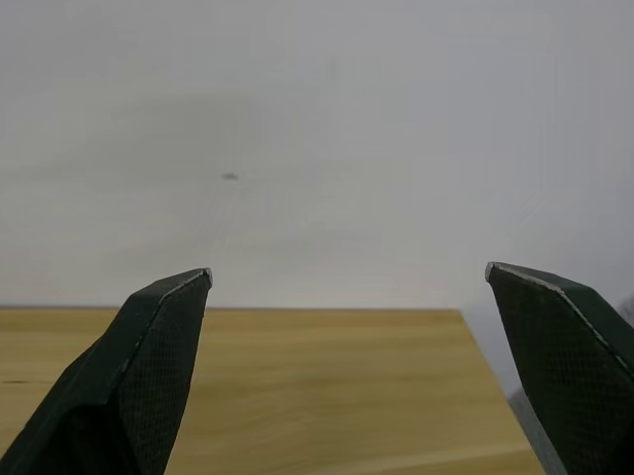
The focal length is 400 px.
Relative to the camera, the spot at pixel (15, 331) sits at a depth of 19.2 cm.
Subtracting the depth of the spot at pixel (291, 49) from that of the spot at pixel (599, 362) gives -8.1 cm.
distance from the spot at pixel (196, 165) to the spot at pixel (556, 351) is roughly 14.4 cm
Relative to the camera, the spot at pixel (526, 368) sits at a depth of 8.2 cm.
